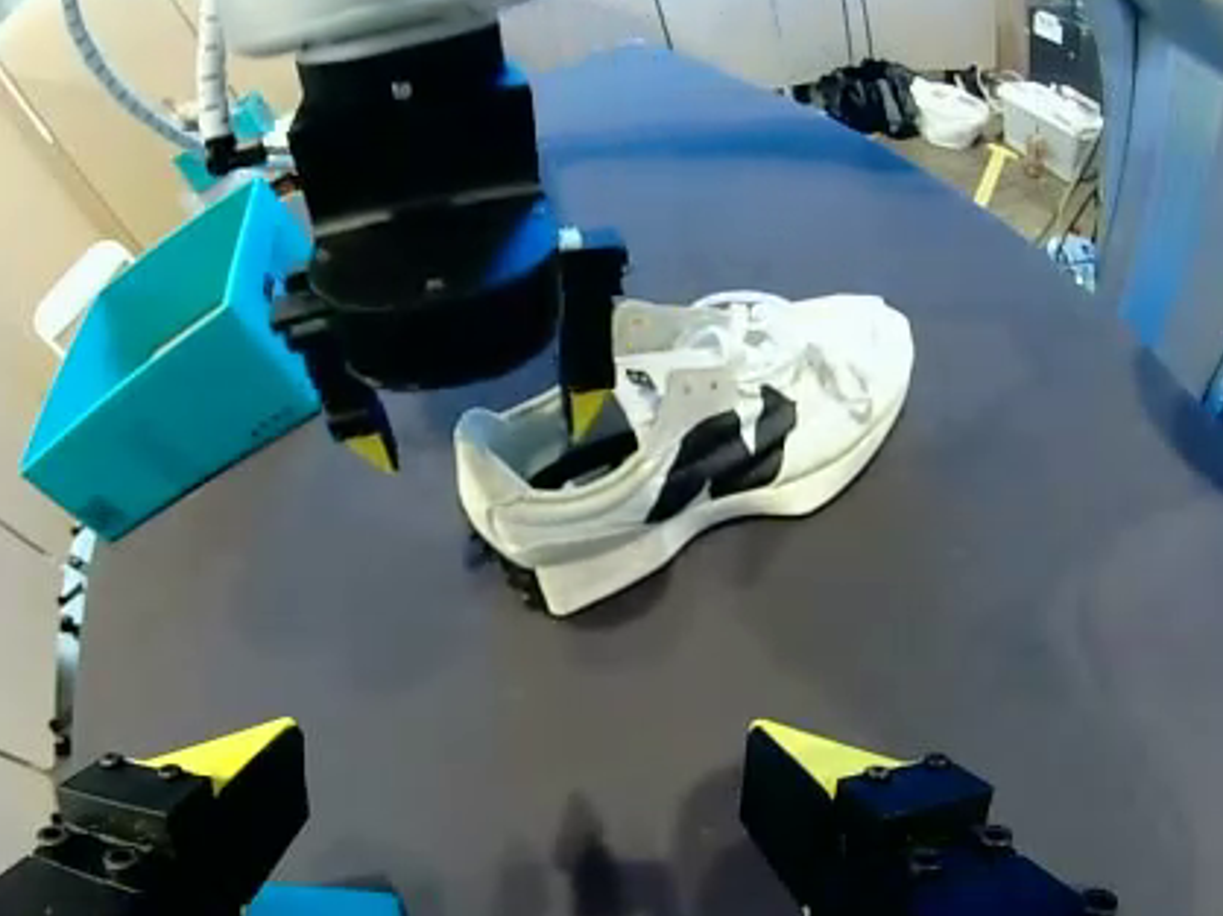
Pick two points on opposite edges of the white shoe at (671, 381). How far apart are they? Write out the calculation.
Physical size ≈ 12.6 cm
Edge pixels: (638, 303), (729, 519)
Size in pixels = √((729 − 638)² + (519 − 303)²) = 234 px
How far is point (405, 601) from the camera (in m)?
0.394
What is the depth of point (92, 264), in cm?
168.2
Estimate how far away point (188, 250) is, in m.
0.700
